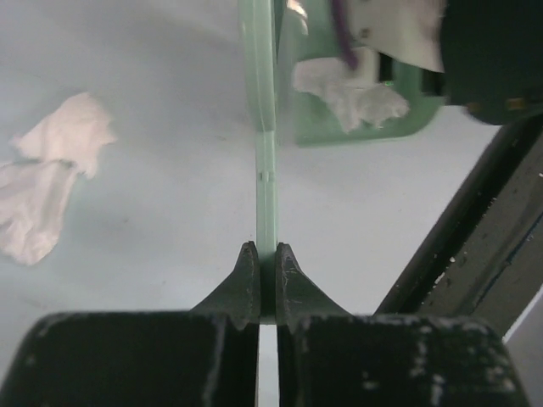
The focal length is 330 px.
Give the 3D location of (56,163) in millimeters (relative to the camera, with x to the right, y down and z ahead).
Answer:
(-186, -37, 280)

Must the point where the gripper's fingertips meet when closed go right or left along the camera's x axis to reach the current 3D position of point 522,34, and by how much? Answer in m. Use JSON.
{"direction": "right", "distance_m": 0.075}

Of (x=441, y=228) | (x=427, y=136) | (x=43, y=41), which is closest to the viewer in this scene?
(x=43, y=41)

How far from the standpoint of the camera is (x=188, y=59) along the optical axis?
0.28 m

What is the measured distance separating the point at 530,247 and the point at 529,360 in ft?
0.49

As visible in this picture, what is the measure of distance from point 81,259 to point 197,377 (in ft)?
1.08

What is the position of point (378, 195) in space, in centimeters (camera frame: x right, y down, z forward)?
(10.5, -1.1, 33.4)

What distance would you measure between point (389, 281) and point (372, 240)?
2.08 inches

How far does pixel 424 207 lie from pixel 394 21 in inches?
8.58

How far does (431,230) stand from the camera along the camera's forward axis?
0.35m

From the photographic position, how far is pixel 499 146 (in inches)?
13.40

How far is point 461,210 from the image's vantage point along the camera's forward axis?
1.156 feet

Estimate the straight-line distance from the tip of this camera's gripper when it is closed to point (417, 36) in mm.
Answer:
131

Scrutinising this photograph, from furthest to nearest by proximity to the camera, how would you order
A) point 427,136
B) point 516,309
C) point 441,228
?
point 516,309
point 441,228
point 427,136

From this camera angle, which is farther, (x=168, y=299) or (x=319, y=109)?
(x=168, y=299)

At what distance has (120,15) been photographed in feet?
0.89

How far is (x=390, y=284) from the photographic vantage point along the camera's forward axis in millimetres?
358

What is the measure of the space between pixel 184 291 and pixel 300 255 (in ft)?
0.40

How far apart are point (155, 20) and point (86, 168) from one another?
0.14m

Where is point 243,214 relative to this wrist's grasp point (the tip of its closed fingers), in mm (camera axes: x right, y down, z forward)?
(-28, -9, 170)

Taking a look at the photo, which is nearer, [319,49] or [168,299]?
[319,49]

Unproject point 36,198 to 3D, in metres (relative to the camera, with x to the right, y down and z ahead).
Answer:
(-0.204, -0.006, 0.280)

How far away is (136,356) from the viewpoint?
3.2 centimetres

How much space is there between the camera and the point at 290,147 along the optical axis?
1.022 ft

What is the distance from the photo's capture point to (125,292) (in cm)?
32.1

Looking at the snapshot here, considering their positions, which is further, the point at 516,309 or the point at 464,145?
the point at 516,309

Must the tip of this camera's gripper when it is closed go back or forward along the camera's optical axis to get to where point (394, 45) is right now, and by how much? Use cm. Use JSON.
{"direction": "forward", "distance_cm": 2.7}
